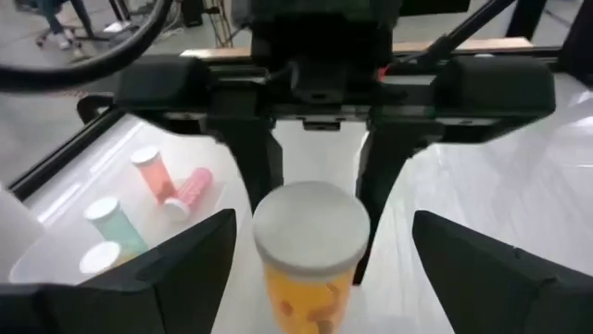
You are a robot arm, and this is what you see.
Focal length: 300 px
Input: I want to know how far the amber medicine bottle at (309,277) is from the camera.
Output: 101 millimetres
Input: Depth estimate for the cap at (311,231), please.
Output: 108 millimetres
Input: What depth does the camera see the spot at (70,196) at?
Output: 351 millimetres
